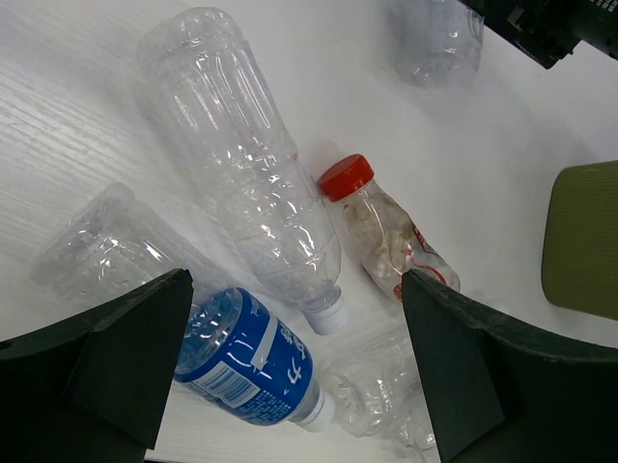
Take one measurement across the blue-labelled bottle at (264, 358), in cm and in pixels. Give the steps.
True size ~ 5.9 cm
Opposite edges: (230, 413), (285, 326)
Size in pixels = sqrt((285 - 230)**2 + (413 - 326)**2) = 103 px
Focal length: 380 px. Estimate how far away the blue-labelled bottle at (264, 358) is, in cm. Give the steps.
Distance = focal length * true size / size in pixels = 380 * 5.9 / 103 = 21.8 cm
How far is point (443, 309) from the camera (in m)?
0.106
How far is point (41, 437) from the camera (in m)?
0.069
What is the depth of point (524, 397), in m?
0.066
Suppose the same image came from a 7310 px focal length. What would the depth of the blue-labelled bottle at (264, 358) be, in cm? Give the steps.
Distance = focal length * true size / size in pixels = 7310 * 5.9 / 103 = 418.7 cm
